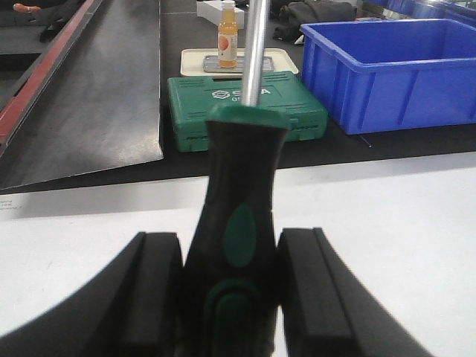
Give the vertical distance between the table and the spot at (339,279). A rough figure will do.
Its height is 0.41 metres.
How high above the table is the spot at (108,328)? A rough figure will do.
Its height is 0.41 metres.
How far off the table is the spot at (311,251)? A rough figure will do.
Its height is 0.41 metres.
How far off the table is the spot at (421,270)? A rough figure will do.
Its height is 0.00 metres.
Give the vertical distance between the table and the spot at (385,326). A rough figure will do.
Its height is 0.41 metres.
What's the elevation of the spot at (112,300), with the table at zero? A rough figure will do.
It's 0.41 metres up.
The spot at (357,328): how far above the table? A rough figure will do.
Its height is 0.42 metres.
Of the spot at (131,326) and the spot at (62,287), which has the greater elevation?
The spot at (131,326) is higher.
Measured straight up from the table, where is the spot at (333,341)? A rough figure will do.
Its height is 0.42 metres.
